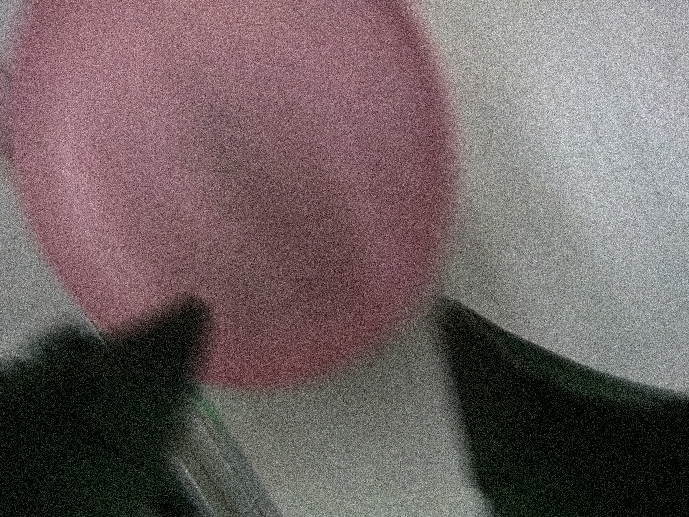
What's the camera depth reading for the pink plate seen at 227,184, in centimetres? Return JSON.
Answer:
{"answer_cm": 19.6}
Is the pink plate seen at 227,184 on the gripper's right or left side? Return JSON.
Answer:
{"answer": "left"}
